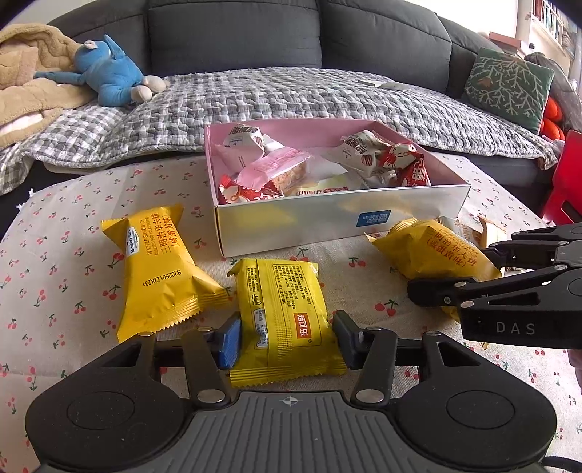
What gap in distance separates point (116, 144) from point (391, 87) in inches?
21.24

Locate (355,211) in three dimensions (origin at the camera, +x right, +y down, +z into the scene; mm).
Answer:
(51, -32, 210)

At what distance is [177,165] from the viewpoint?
32.3cm

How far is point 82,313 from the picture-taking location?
6.23 inches

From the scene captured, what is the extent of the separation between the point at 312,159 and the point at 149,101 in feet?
1.207

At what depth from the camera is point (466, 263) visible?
0.152 meters

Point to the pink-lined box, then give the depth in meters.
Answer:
(338, 221), 0.213 meters

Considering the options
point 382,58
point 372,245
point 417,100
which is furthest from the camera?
point 382,58

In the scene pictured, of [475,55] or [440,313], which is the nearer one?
[440,313]

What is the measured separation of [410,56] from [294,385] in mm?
1122

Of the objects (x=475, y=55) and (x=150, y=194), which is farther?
(x=475, y=55)

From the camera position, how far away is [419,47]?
0.750m

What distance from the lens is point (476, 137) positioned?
0.449 meters

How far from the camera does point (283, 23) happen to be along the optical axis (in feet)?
2.124

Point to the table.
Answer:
(55, 261)

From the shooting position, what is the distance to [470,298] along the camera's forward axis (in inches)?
4.70

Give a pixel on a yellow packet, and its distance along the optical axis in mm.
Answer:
[284,320], 134 mm

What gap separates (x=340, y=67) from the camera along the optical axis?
0.778 m

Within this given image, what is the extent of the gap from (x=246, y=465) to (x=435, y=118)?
566mm

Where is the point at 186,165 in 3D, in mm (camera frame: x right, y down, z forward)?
(-137, -113, 323)
